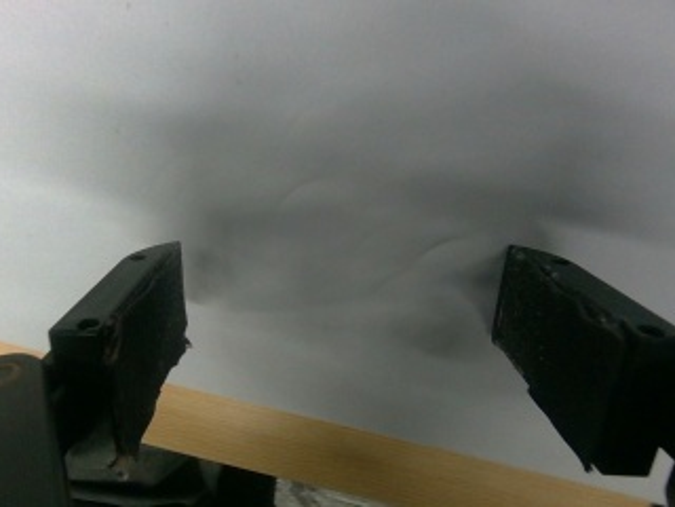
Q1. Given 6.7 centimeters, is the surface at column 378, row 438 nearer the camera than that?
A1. no

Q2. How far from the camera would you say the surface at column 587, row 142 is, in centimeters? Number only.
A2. 10

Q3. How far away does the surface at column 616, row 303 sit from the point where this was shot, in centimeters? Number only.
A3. 7

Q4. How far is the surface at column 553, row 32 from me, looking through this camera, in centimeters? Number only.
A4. 9

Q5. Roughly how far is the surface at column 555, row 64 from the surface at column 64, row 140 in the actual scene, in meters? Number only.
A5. 0.10

